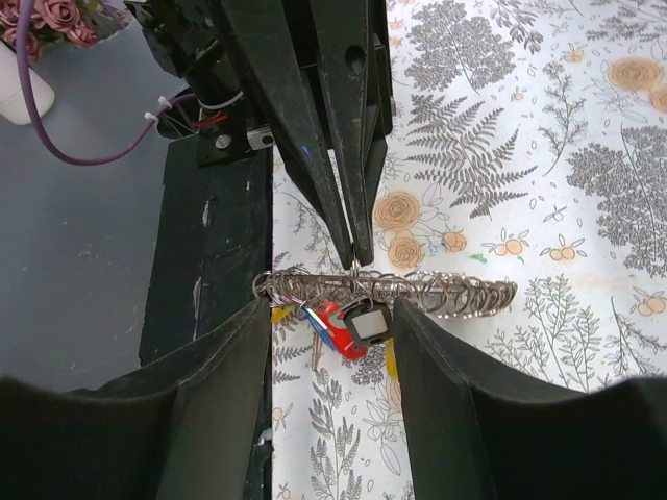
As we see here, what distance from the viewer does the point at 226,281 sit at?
36.6cm

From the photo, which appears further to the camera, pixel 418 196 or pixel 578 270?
pixel 418 196

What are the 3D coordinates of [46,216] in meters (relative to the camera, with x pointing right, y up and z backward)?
(-0.346, 0.046, -0.487)

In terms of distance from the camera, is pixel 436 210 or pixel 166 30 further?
pixel 166 30

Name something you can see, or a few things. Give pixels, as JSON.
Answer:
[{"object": "keys", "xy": [321, 325]}]

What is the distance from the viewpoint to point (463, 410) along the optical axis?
6.7 cm

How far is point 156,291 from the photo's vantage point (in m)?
0.383

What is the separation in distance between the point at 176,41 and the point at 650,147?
1.339ft

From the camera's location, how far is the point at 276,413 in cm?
30.0

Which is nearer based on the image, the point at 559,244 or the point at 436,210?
the point at 559,244

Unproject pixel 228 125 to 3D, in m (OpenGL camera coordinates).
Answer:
(-0.117, 0.144, -0.456)

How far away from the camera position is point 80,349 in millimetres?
379

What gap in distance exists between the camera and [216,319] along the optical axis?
0.351m

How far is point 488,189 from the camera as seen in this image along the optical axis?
337mm

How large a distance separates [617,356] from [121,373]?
1.243 feet

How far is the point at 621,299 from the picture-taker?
10.66 inches

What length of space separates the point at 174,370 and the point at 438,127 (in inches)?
13.99

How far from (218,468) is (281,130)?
0.420 ft
